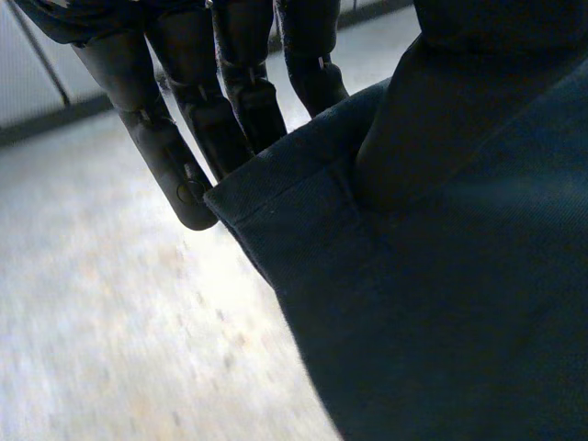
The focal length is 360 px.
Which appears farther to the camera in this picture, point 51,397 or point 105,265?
point 105,265

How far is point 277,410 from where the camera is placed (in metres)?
0.503

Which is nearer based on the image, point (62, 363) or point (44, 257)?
point (62, 363)

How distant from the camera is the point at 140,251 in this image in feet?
2.403

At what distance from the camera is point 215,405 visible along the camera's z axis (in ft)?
1.694

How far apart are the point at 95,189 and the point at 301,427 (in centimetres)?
73.6

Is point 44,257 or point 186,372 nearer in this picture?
point 186,372

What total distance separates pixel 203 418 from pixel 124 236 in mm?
429

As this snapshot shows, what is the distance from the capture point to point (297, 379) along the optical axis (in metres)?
0.528

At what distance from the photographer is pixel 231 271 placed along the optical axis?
26.31 inches

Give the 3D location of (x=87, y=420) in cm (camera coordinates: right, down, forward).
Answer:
(-30.1, 28.6, 51.9)

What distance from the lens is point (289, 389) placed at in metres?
0.520

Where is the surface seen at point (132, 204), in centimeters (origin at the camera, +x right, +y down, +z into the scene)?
(-37.5, -4.5, 83.1)

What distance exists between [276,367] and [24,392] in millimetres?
404

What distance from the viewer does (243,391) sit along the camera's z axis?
52.4cm

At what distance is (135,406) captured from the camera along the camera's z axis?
20.67 inches

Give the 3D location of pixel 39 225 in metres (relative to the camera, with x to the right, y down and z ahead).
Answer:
(-0.591, 0.004, 0.825)

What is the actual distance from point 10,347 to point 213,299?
363 mm

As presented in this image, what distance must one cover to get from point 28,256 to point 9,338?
0.194m

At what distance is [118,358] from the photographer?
1.909 ft

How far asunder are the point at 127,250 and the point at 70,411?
0.304 meters
